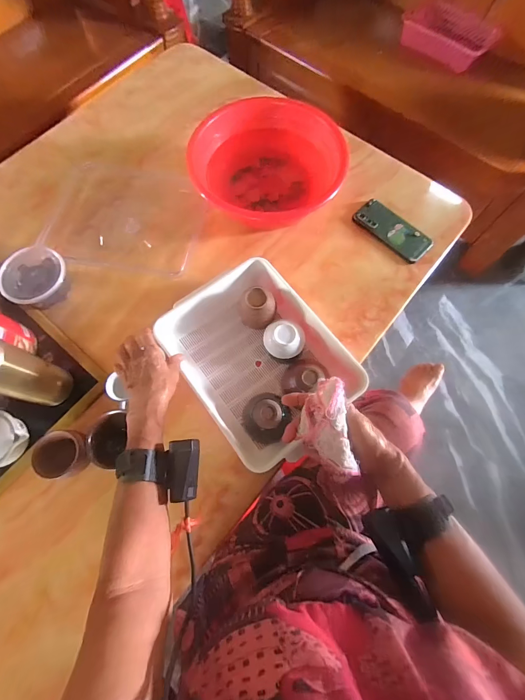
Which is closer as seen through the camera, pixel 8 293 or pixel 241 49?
pixel 8 293

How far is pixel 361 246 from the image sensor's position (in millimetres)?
687

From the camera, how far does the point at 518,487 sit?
1232 mm

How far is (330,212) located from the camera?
2.342ft

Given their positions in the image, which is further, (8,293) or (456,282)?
(456,282)

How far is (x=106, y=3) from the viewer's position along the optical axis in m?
1.368

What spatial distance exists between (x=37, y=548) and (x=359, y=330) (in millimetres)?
637

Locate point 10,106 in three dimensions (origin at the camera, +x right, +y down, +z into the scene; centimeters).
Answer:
(-104.4, -100.9, 135.0)

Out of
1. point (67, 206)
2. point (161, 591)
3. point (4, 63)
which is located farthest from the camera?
point (4, 63)

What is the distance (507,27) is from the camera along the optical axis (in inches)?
49.95

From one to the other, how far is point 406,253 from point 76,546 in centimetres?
79.1

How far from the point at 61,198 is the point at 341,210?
0.614m

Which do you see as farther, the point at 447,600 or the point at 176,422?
the point at 176,422

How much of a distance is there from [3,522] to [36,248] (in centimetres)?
46.6

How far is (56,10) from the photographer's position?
4.274 feet

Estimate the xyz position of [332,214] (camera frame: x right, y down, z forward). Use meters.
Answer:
(0.152, -0.296, 0.713)

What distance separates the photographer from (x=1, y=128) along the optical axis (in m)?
1.362

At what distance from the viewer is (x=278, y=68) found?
4.292 feet

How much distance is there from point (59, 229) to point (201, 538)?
2.161 feet

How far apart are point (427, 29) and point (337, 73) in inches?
15.64

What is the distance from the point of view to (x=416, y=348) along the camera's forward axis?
50.91 inches

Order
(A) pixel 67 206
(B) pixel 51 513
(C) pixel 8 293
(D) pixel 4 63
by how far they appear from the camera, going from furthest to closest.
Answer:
(D) pixel 4 63 → (A) pixel 67 206 → (C) pixel 8 293 → (B) pixel 51 513

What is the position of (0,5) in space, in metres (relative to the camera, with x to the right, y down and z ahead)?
(-0.961, -1.264, 1.194)
